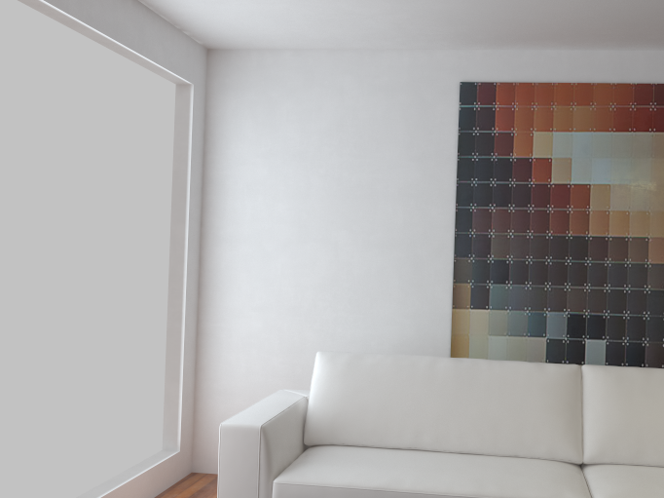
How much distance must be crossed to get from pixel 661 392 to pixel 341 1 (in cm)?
236

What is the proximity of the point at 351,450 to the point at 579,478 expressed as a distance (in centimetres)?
103

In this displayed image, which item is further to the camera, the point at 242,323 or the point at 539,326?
the point at 242,323

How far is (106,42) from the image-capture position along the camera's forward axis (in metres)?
4.05

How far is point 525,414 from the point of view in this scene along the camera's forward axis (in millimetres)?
3949

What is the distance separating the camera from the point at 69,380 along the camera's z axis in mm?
6340

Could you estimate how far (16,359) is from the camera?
6284mm

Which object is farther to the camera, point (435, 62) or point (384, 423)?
point (435, 62)

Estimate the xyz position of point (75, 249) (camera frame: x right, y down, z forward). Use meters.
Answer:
(-1.89, 0.01, 6.52)

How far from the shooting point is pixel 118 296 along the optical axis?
21.5ft

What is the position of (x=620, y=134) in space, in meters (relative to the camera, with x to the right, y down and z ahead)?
(1.60, -0.63, 4.69)

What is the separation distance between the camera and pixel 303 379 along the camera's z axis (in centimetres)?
504

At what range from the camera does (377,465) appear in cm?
373

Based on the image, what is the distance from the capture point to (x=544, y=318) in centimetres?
476

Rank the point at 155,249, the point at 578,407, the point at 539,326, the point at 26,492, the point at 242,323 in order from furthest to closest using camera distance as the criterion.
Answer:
the point at 155,249 > the point at 26,492 > the point at 242,323 > the point at 539,326 > the point at 578,407

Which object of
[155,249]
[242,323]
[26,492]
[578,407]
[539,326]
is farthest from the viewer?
[155,249]

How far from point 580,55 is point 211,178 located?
2.24 m

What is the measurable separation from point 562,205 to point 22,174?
3.94 m

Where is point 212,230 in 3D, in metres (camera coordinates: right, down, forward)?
(-0.70, -0.11, 5.16)

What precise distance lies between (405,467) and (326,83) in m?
2.35

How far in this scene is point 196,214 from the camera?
16.7 feet

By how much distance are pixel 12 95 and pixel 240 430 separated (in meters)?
3.86

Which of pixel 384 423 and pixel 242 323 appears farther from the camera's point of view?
pixel 242 323
